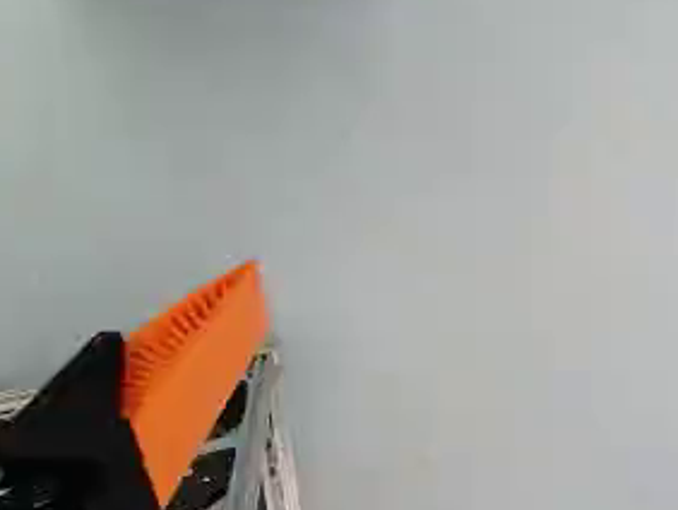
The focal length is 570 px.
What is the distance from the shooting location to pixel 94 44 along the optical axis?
0.80 metres

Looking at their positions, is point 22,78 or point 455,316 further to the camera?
point 455,316

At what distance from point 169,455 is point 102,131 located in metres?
0.75

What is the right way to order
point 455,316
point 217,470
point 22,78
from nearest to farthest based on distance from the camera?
point 217,470 < point 22,78 < point 455,316

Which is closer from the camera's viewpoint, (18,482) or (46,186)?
(18,482)

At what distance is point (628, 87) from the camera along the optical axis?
86.3 cm

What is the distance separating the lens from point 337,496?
97.4cm

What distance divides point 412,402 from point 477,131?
43.8 cm

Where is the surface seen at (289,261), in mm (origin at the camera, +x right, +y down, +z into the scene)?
(-65, 7, 895)

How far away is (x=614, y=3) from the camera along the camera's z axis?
83.2cm

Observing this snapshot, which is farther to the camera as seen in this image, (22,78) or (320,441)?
(320,441)

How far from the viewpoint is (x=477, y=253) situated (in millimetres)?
910

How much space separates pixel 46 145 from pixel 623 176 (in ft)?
2.72

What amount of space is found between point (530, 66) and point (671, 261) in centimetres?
43.6

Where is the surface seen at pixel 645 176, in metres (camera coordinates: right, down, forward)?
(0.518, -0.125, 0.897)

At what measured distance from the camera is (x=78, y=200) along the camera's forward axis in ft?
2.79

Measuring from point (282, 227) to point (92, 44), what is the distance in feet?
1.09

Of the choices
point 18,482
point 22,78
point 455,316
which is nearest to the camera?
point 18,482

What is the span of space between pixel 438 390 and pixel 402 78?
19.44 inches

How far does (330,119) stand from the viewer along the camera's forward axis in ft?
2.80

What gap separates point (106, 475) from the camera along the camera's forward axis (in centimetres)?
13.4

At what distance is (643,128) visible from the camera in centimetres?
87.9

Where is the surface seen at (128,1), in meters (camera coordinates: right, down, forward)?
(-0.264, -0.326, 0.793)
